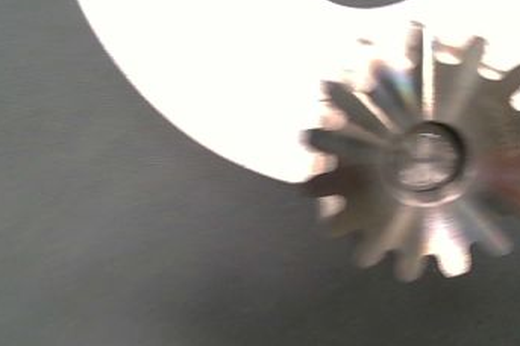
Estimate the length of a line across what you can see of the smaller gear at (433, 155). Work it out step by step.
Actual span ≈ 4.0 cm
Opposite edges: (328, 224), (511, 106)
Span in the image = √((511 - 328)² + (224 - 106)²) = 218 px
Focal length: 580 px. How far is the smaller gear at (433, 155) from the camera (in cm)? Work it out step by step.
Distance = focal length × actual span / span in the image = 580 × 4.0 / 218 = 10.6 cm
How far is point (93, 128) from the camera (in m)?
0.147
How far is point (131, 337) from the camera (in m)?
0.169
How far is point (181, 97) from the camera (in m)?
0.137
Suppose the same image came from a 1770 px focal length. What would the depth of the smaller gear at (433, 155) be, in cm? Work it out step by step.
Distance = focal length × actual span / span in the image = 1770 × 4.0 / 218 = 32.5 cm
